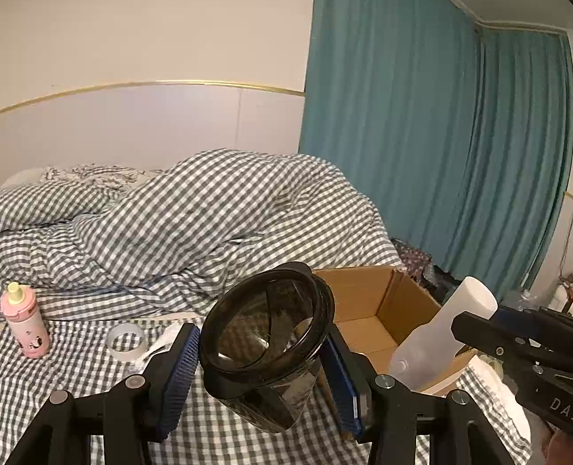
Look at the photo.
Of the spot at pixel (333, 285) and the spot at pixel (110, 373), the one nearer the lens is the spot at pixel (110, 373).
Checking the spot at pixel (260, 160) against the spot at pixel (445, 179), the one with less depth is the spot at pixel (260, 160).
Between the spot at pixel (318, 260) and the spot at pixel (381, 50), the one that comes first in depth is the spot at pixel (318, 260).
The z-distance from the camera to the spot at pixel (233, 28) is 41 in.
